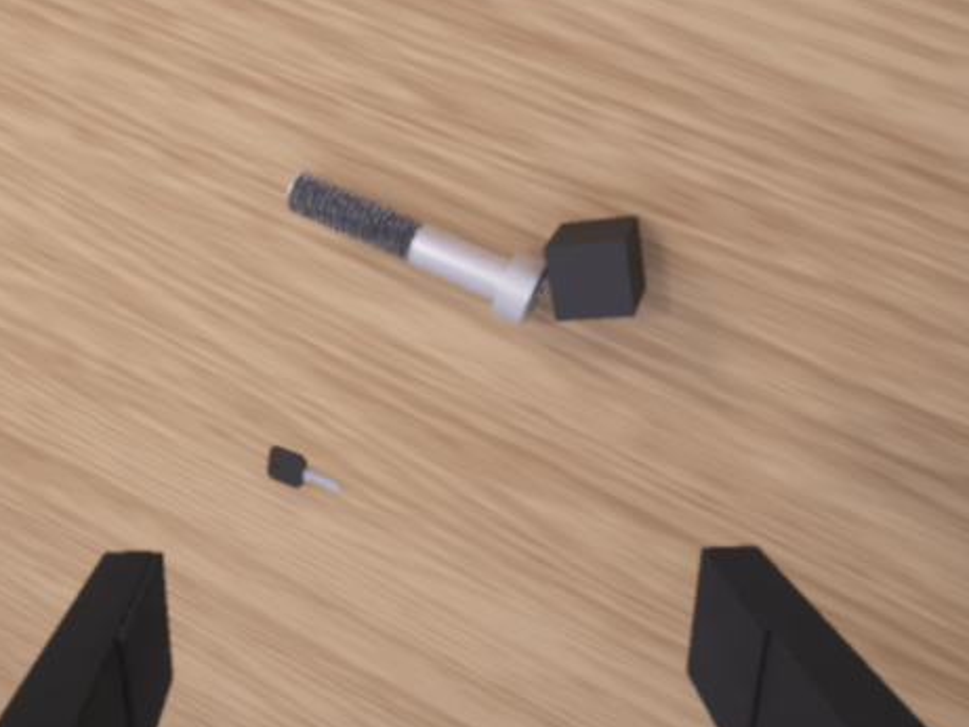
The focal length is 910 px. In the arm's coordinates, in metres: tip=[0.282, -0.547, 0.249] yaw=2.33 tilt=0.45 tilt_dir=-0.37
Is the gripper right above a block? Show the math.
Block: at (595, 269)
Where the gripper would land: (667, 156)
Error right in the image ≈ -0.017 m
Error up in the image ≈ -0.039 m
Image right, in the arm's axes = (cos(yaw), sin(yaw)) = (cos(2.33), sin(2.33)) = (-0.688, 0.725)
Image up, in the arm's axes = (-sin(yaw), cos(yaw)) = (-0.725, -0.688)
Move = error right · image right + error up · image up = -0.017 · (-0.688, 0.725) + (-0.039) · (-0.725, -0.688) = (0.040, 0.015) m
Goal = tip + move = (0.282, -0.547) + (0.040, 0.015) = (0.322, -0.532) m
Distance to move = √(0.040² + 0.015²) = 0.043 m
Lined up (within 0.02 m)? 0.043 ≥ 0.02, so no
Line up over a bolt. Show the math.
Bolt: at (425, 246)
Where the gripper would land: (667, 156)
Error right in the image ≈ -0.092 m
Error up in the image ≈ -0.043 m
Image right, in the arm's axes = (cos(yaw), sin(yaw)) = (cos(2.33), sin(2.33)) = (-0.688, 0.725)
Image up, in the arm's axes = (-sin(yaw), cos(yaw)) = (-0.725, -0.688)
Move = error right · image right + error up · image up = -0.092 · (-0.688, 0.725) + (-0.043) · (-0.725, -0.688) = (0.094, -0.037) m
Goal = tip + move = (0.282, -0.547) + (0.094, -0.037) = (0.376, -0.584) m
Distance to move = √(0.094² + (-0.037)²) = 0.101 m
Lined up before moving (within 0.02 m)? 0.101 ≥ 0.02, so no
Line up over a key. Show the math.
Key: at (295, 469)
Where the gripper would land: (667, 156)
Error right in the image ≈ -0.174 m
Error up in the image ≈ -0.195 m
Image right, in the arm's axes = (cos(yaw), sin(yaw)) = (cos(2.33), sin(2.33)) = (-0.688, 0.725)
Image up, in the arm's axes = (-sin(yaw), cos(yaw)) = (-0.725, -0.688)
Move = error right · image right + error up · image up = -0.174 · (-0.688, 0.725) + (-0.195) · (-0.725, -0.688) = (0.261, 0.008) m
Goal = tip + move = (0.282, -0.547) + (0.261, 0.008) = (0.543, -0.539) m
Distance to move = √(0.261² + 0.008²) = 0.261 m
Lined up before moving (within 0.02 m)? 0.261 ≥ 0.02, so no
